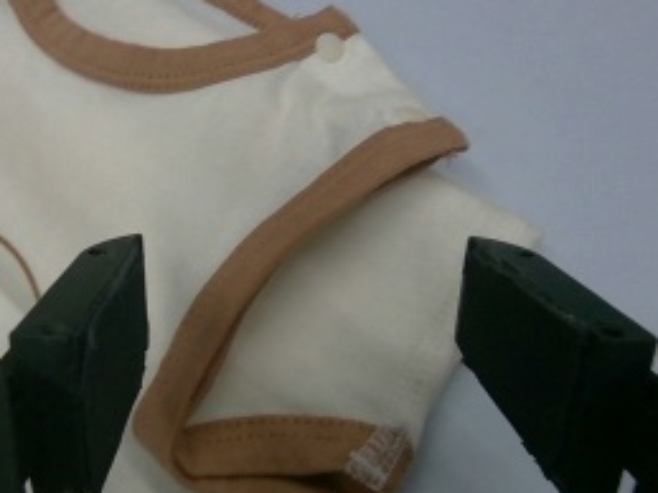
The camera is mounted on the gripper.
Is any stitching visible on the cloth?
Yes, stitching can be seen on the cloth.
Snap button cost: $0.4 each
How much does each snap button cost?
$0.4 each
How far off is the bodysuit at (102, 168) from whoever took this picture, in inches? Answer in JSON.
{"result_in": 5.8}
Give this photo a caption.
A cream garment with brown edging lies between the dark jaws of a gripper.
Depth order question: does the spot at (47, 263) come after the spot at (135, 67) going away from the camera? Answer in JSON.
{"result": false}
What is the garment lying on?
The garment is lying on a plain, pale bluish surface.
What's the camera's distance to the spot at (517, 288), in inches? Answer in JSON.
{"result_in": 3.3}
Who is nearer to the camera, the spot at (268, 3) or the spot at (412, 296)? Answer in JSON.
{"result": "spot at (412, 296)"}
